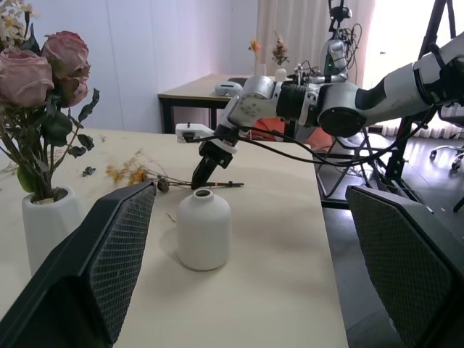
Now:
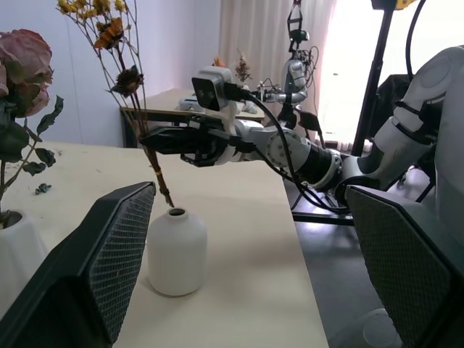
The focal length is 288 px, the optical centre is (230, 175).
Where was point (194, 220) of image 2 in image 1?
[219, 200]
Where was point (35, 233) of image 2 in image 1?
[78, 208]
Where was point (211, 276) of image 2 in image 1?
[235, 255]
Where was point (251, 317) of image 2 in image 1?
[271, 294]
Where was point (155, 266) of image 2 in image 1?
[183, 242]
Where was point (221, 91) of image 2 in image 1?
moved
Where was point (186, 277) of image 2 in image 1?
[211, 253]
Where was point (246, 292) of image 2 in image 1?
[268, 271]
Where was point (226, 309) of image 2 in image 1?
[248, 285]
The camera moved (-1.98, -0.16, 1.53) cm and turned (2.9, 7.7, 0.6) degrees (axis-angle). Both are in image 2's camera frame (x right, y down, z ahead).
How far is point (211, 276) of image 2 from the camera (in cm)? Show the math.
Same point in image 1: (235, 255)
Lens distortion: small
With the camera's turn undone = (235, 255) rotated by (-2.9, -7.7, -0.6) degrees = (197, 272)
Disparity in x = 197 - 211 = -14 px
Pixels from centre = 197 - 230 = -33 px
Depth = (focal length · move right - pixels from centre · move ahead) / disparity = (288 · (-1.98) - (-33) · 1.53) / (-14) = (-570.24 - (-50.49)) / (-14) = -519.75 / (-14) = 37.1 cm
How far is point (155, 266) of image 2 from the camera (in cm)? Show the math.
Same point in image 1: (183, 242)
Lens distortion: small
With the camera's turn undone = (183, 242) rotated by (-2.9, -7.7, -0.6) degrees = (142, 261)
Disparity in x = 142 - 155 = -13 px
Pixels from centre = 142 - 230 = -88 px
Depth = (focal length · move right - pixels from centre · move ahead) / disparity = (288 · (-1.98) - (-88) · 1.53) / (-13) = (-570.24 - (-134.64)) / (-13) = -435.6 / (-13) = 33.5 cm
